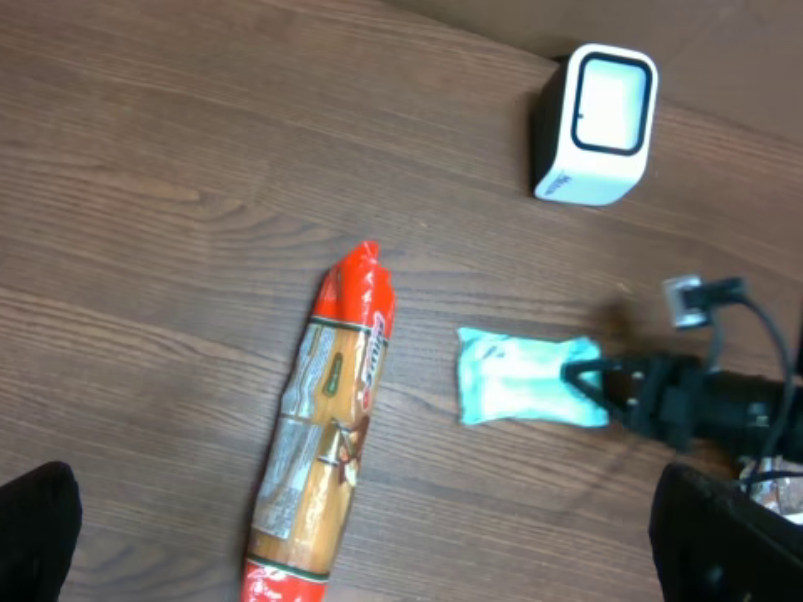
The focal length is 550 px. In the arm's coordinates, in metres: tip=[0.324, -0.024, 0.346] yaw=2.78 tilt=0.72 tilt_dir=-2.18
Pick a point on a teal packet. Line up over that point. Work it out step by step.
Teal packet: at (512, 387)
Going straight down, the gripper lands at: (260, 449)
Offset right in the image ≈ 0.210 m
Offset up in the image ≈ 0.054 m
Image right, in the arm's axes = (cos(yaw), sin(yaw)) = (cos(2.78), sin(2.78)) = (-0.935, 0.354)
Image up, in the arm's axes = (-sin(yaw), cos(yaw)) = (-0.354, -0.935)
Move = offset right × image right + offset up × image up = 0.210 × (-0.935, 0.354) + 0.054 × (-0.354, -0.935) = (-0.215, 0.024) m
Goal = tip + move = (0.324, -0.024) + (-0.215, 0.024) = (0.109, 0.000) m
Length of the move = √((-0.215)² + 0.024²) = 0.216 m
Lined up to begin with (within 0.02 m)? 0.216 ≥ 0.02, so no
